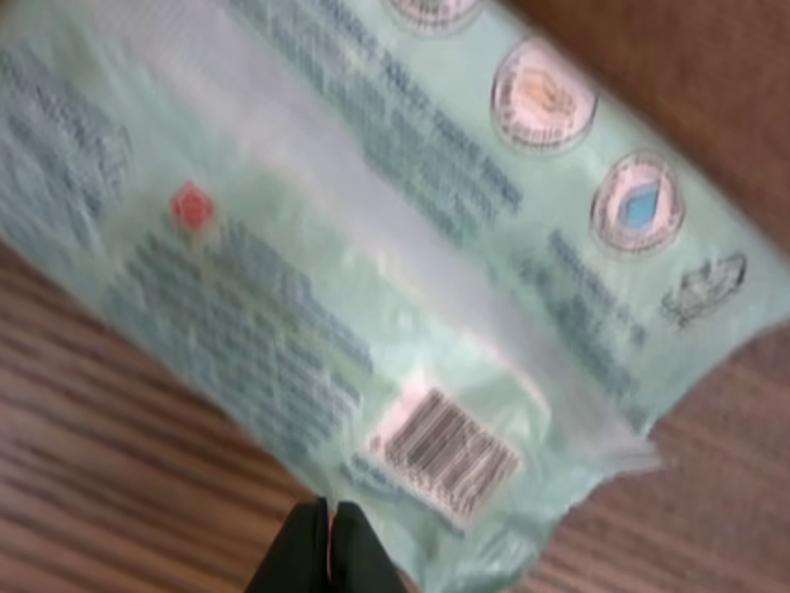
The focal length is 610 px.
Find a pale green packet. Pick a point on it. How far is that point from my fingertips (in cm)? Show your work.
Where the fingertips would meet: pixel (325, 530), depth ≈ 9.5 cm
Pale green packet: pixel (170, 179), depth ≈ 10.4 cm
Ahead = object depth - fingertip depth = 10.4 - 9.5 = 0.9 cm
Right of the fingertips ≈ -2.7 cm
Down from the fingertips ≈ -5.7 cm
Distance = √(ahead² + right² + down²) = √(0.9² + (-2.7)² + (-5.7)²) = 6.4 cm
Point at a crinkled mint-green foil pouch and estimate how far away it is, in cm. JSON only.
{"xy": [318, 177], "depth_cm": 10.3}
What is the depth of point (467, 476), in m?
0.112
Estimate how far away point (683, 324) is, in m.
0.107
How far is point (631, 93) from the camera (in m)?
0.100
